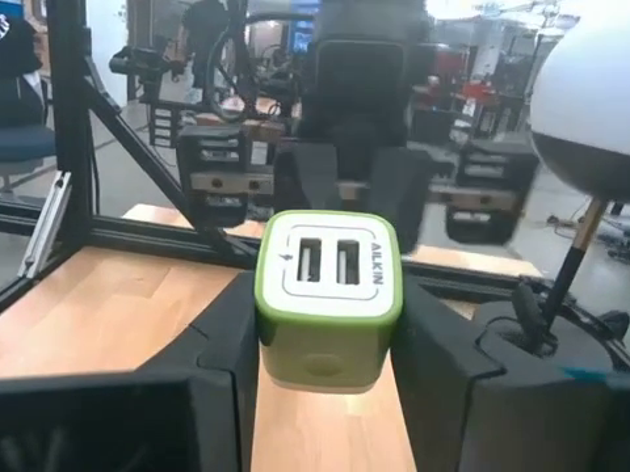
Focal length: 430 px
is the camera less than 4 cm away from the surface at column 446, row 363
No.
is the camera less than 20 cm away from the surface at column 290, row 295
Yes.
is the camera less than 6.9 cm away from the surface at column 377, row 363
No.
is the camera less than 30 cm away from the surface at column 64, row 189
No.
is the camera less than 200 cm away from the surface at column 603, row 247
No.
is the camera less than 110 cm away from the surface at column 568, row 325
Yes.
